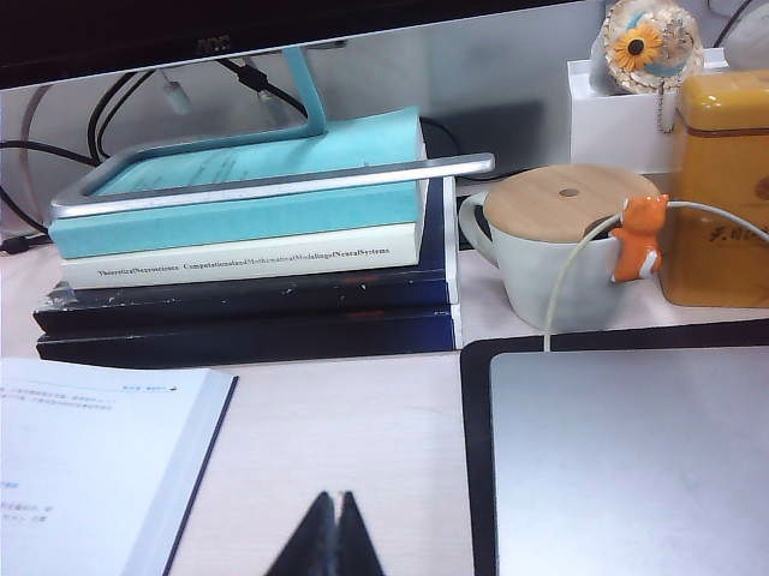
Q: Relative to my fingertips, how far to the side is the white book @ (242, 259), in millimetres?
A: 96 millimetres to the left
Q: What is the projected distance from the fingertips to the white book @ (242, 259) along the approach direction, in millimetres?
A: around 256 millimetres
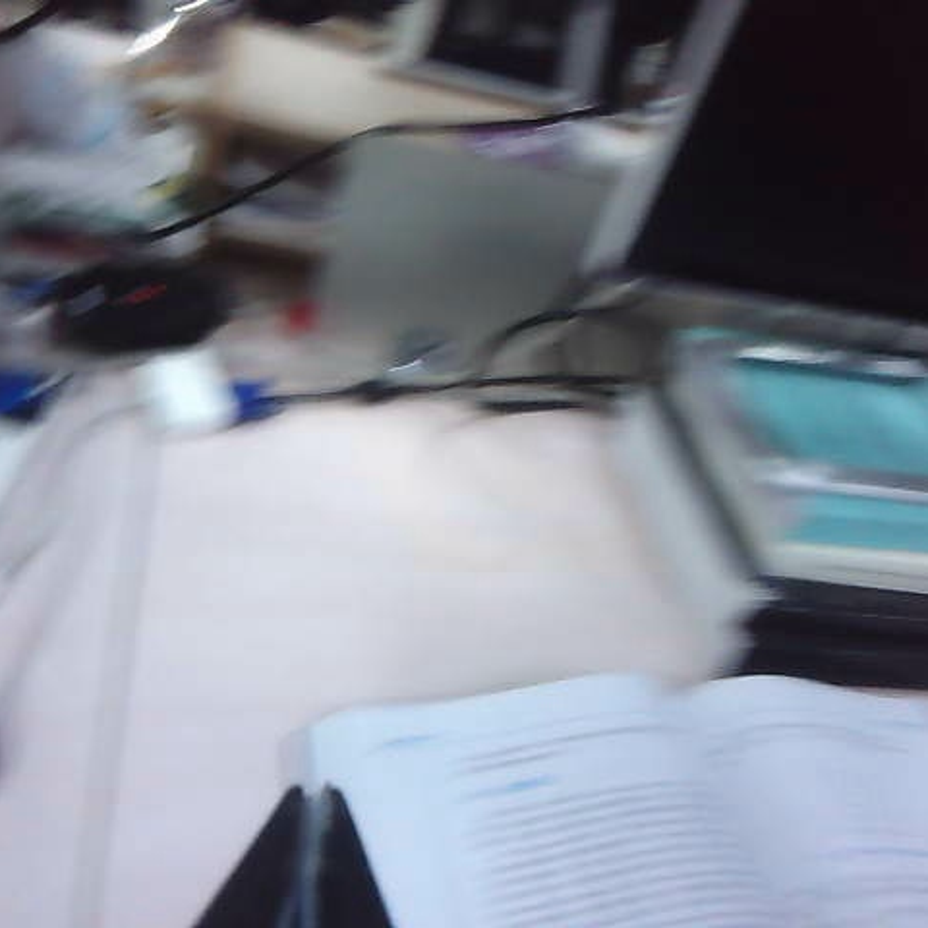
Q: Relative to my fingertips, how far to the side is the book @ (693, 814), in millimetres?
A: 137 millimetres to the right
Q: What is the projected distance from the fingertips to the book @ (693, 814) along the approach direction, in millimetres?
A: around 202 millimetres
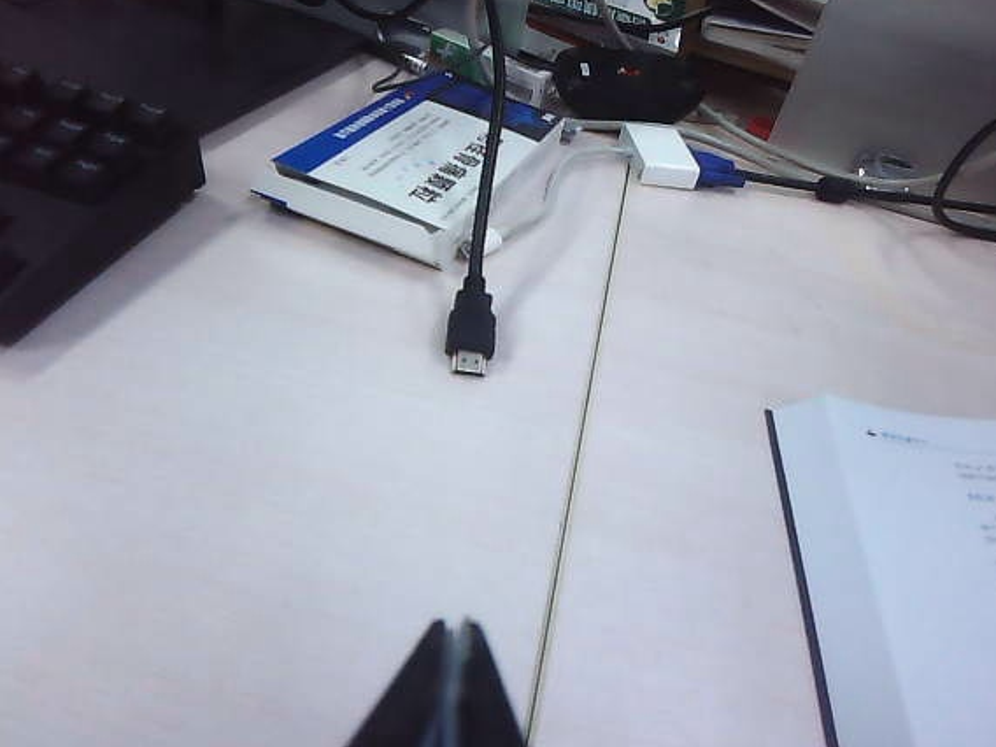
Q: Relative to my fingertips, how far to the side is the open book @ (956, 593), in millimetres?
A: 156 millimetres to the right
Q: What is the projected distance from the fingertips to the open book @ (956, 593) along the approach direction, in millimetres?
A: around 137 millimetres
